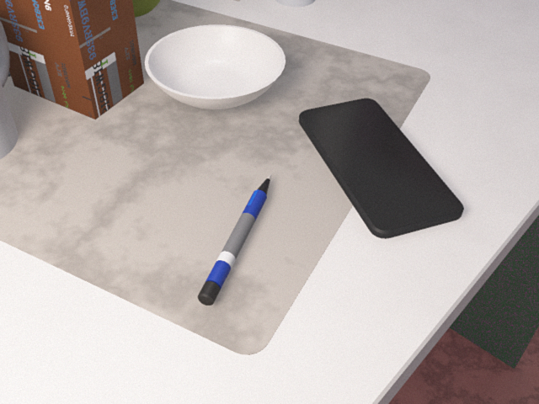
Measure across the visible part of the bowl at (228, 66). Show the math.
Physical span: about 11.8 cm
Edge pixels: (145, 66), (284, 66)
Apparent span = 284 - 145 = 139 px
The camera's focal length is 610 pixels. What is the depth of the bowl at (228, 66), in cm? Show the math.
Distance from the camera = focal length * physical span / apparent span = 610 * 11.8 / 139 = 51.8 cm
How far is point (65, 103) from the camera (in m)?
0.525
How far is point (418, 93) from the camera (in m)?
0.556
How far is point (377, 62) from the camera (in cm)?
59.3
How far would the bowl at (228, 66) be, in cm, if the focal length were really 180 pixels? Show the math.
Distance from the camera = focal length * physical span / apparent span = 180 * 11.8 / 139 = 15.3 cm
